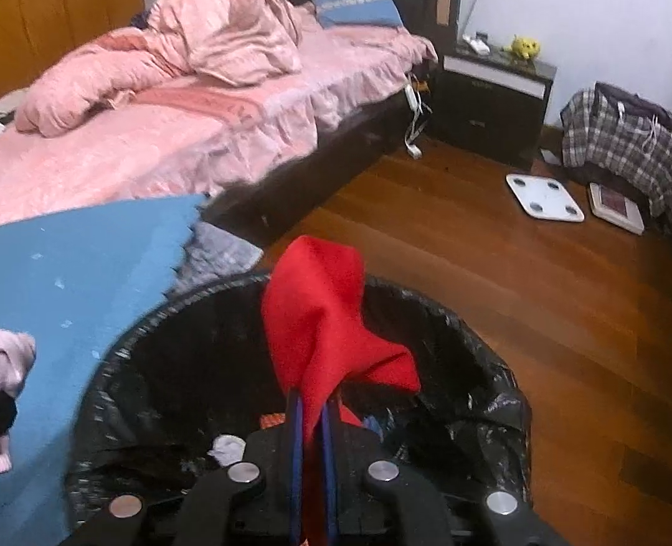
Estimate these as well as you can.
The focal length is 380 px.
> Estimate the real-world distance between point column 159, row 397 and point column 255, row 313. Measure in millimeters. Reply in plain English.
The actual distance between point column 159, row 397 and point column 255, row 313 is close to 124 mm.
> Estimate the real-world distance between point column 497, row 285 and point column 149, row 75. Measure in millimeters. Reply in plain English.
The actual distance between point column 497, row 285 and point column 149, row 75 is close to 1312 mm.
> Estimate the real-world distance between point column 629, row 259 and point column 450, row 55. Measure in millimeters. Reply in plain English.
The actual distance between point column 629, row 259 and point column 450, row 55 is close to 1113 mm.
